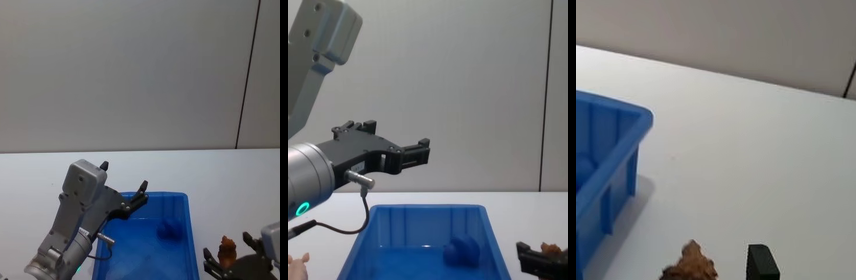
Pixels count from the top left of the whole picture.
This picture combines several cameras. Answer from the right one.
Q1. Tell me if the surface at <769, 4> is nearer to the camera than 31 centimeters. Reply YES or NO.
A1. NO

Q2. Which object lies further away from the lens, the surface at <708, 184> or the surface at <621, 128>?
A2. The surface at <708, 184>

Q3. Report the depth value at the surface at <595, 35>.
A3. 58.1 centimeters

